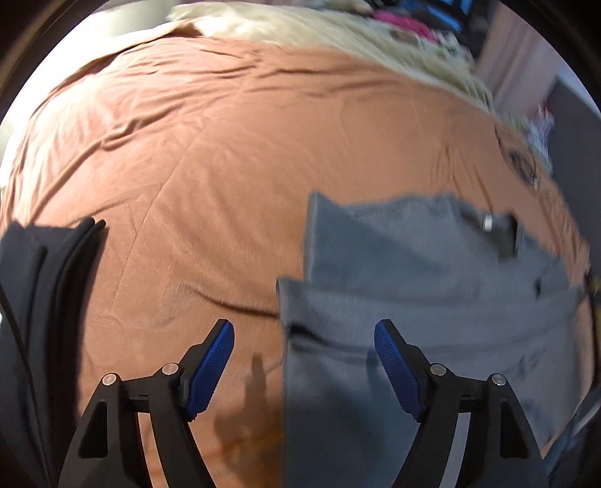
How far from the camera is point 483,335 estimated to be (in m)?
0.178

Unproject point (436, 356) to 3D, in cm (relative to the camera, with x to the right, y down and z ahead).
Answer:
(11.7, 8.3, 16.4)

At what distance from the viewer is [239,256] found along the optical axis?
0.192 metres

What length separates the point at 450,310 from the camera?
0.613 ft

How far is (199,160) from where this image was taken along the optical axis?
0.815 feet

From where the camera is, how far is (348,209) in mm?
228

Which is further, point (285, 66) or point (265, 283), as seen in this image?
point (285, 66)

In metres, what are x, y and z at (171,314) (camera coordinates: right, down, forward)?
(-0.103, 0.043, 0.160)

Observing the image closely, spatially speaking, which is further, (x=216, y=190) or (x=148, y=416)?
(x=216, y=190)

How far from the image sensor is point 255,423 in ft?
0.432

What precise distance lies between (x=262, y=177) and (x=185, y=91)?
305 millimetres

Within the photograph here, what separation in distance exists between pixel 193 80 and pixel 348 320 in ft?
1.747

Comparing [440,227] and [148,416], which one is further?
[440,227]

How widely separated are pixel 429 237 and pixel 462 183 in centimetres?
18.8

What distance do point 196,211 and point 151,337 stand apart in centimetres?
12.7

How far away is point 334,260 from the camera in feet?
0.614

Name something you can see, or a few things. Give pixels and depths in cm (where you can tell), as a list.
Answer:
- small grey shirt (420, 300): 18.8 cm
- orange-brown bedspread (225, 149): 26.2 cm
- folded black garment (41, 300)

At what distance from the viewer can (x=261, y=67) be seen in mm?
399
